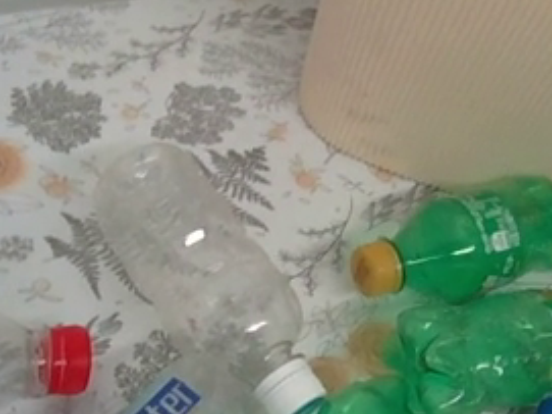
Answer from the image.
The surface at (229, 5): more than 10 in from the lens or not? Yes.
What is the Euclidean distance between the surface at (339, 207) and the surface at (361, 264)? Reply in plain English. Straight-line distance, the surface at (339, 207) to the surface at (361, 264): 3.1 in.
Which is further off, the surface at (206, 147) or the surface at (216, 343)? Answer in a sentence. Out of the surface at (206, 147) and the surface at (216, 343), the one further from the camera is the surface at (206, 147).
